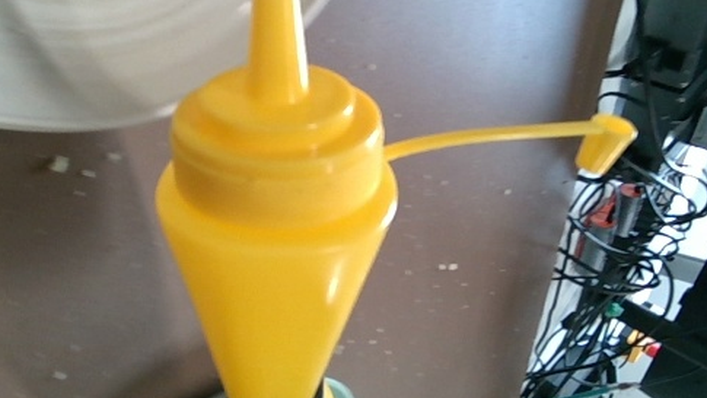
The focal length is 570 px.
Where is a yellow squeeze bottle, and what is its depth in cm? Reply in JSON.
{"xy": [277, 188], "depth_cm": 9.6}
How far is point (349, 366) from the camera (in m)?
0.385
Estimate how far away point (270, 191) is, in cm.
9.5
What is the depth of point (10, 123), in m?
0.138
